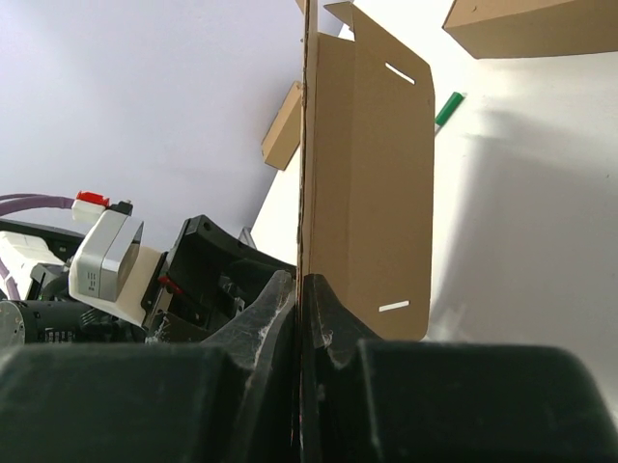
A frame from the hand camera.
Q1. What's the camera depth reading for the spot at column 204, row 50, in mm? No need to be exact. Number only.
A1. 833

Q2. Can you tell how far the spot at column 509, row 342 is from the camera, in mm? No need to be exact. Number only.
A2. 311

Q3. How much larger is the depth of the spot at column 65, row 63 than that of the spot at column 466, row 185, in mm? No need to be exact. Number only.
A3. 361

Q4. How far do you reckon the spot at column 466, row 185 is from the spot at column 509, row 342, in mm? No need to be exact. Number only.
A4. 167

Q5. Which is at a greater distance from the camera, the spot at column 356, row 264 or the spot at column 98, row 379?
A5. spot at column 356, row 264

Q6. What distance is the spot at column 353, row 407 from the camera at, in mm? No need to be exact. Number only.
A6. 43

